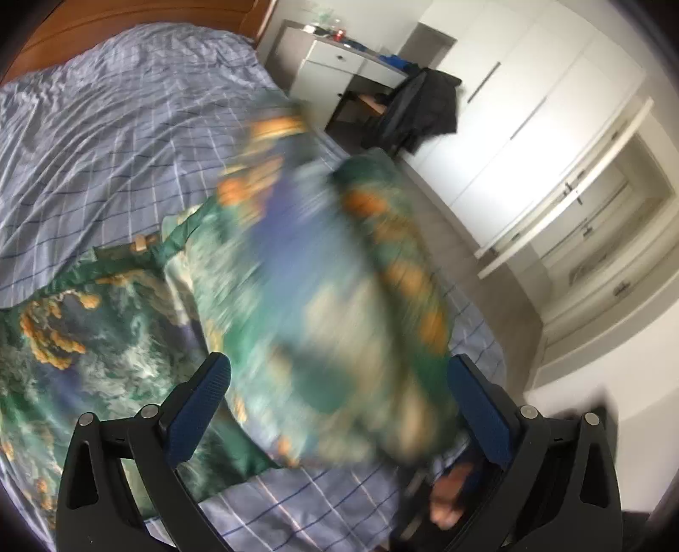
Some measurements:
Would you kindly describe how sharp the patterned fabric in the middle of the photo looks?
Blurred by motion.
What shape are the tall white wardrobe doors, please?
The wardrobe doors are rectangular.
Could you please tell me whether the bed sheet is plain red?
No, the bed sheet is bluish-grey with a pattern of lines.
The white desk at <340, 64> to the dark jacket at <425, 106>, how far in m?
That's roughly 0.63 m.
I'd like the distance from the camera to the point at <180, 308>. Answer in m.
Roughly 0.26 m.
